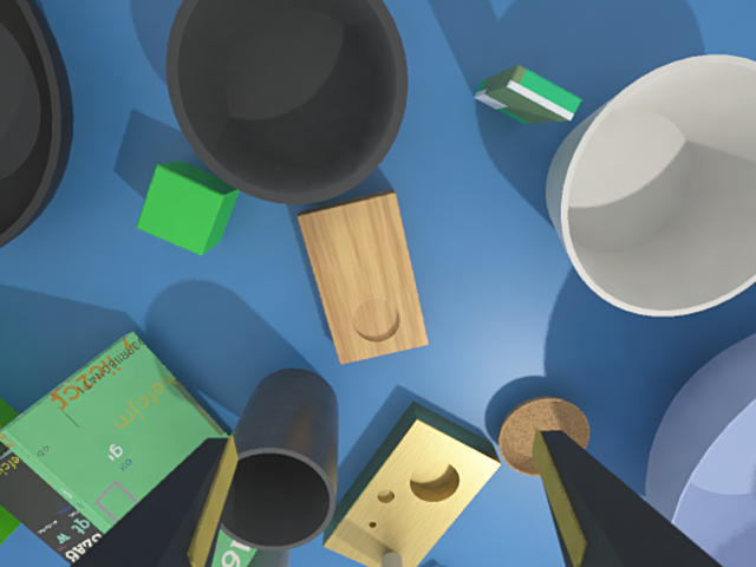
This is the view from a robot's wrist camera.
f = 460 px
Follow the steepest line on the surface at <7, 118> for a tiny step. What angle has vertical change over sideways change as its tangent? 0°.
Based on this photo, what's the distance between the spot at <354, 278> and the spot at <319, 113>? 9 centimetres.
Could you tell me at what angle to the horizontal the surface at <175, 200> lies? 0°.
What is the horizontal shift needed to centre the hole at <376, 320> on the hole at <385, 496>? 12 centimetres.
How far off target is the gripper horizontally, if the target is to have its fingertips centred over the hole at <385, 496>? 16 centimetres.
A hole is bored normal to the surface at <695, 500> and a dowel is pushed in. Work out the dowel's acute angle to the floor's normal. 40°.
